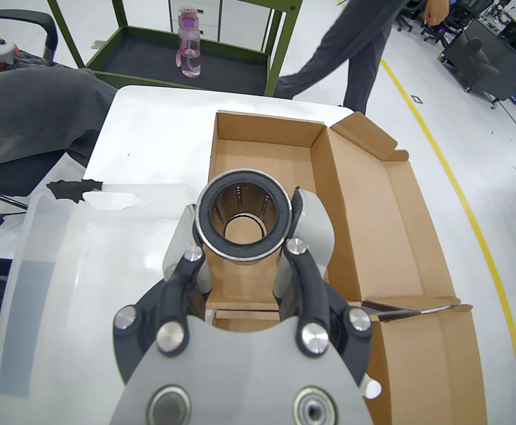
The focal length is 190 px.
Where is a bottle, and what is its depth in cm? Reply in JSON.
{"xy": [188, 33], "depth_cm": 62.3}
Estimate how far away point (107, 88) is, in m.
0.432
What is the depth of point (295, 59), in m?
1.692
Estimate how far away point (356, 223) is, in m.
0.300
